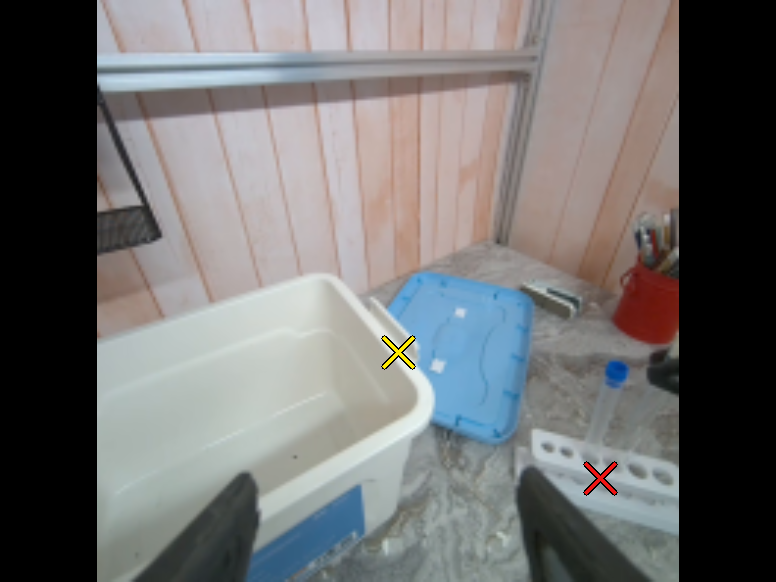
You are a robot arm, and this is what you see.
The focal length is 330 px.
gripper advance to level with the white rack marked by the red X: 0.154 m
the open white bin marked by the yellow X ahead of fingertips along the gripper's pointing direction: 0.177 m
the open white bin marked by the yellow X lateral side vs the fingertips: right
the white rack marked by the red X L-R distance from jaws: 0.219 m right
